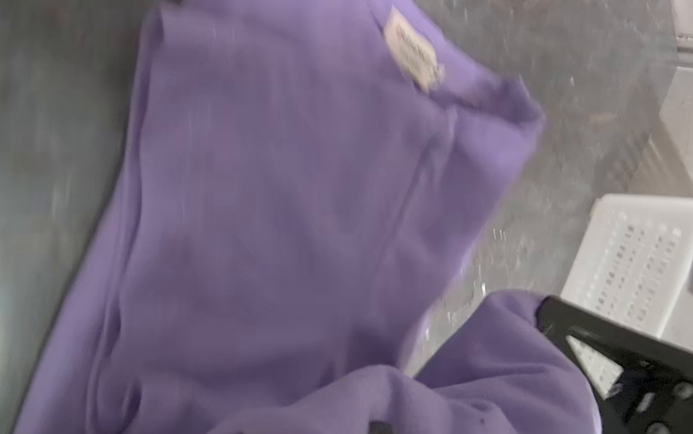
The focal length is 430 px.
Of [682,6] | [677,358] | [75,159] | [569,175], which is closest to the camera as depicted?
[75,159]

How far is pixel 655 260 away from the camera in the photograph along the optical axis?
449 mm

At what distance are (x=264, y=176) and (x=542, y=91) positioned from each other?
253mm

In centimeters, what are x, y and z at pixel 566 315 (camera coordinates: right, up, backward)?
(10.0, -4.1, -19.3)

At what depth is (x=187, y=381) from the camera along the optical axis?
0.464 feet

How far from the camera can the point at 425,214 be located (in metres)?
0.201

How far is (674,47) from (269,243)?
64.5 cm

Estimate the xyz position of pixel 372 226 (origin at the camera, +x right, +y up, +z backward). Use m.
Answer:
(0.012, -0.003, -0.186)

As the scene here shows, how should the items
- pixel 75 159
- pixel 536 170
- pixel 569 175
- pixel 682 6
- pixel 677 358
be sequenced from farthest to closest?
1. pixel 682 6
2. pixel 569 175
3. pixel 536 170
4. pixel 677 358
5. pixel 75 159

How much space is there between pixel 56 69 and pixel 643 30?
20.58 inches

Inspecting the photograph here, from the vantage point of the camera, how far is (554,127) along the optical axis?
0.352 metres

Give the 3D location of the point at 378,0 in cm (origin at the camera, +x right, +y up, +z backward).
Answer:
(1.3, 7.8, -16.5)

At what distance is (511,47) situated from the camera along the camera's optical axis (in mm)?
263

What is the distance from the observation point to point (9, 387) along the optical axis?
129mm

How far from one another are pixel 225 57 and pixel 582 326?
18.1cm

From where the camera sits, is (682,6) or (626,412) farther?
(682,6)

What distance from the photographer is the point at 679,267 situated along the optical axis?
42.9 cm

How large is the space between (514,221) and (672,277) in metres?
0.217

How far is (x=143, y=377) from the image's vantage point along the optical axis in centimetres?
13.6

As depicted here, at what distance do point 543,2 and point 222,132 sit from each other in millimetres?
239

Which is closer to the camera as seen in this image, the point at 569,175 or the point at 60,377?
the point at 60,377

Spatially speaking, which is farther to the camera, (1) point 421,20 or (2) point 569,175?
(2) point 569,175

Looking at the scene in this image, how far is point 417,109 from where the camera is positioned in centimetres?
18.9
